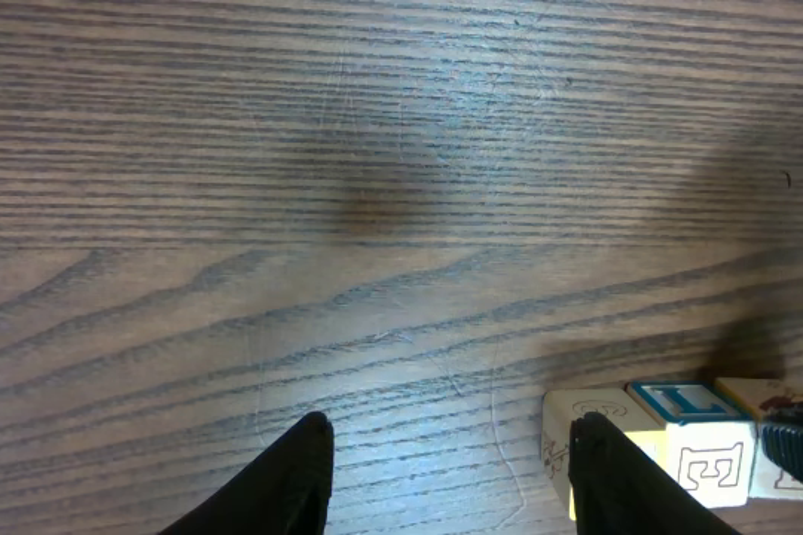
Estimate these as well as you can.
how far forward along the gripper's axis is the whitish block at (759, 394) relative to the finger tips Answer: 58 mm
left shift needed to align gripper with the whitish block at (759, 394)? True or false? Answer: false
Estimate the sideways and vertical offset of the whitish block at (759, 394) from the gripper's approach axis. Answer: right 108 mm, then down 39 mm
